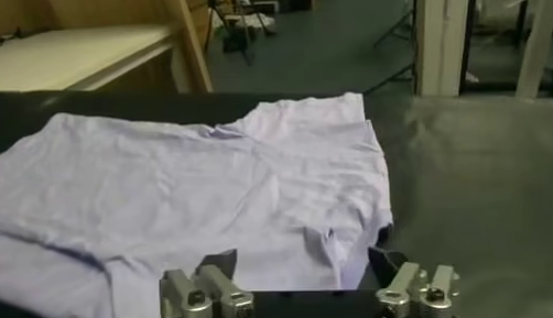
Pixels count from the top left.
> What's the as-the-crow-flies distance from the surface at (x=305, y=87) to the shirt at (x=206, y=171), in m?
2.341 m
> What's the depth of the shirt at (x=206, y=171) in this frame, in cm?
41.1 cm
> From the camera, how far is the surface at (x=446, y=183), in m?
0.338 m
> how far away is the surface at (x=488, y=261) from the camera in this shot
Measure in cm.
26.0 cm
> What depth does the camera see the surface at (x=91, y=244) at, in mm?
332 mm
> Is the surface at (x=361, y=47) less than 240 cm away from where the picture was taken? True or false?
false
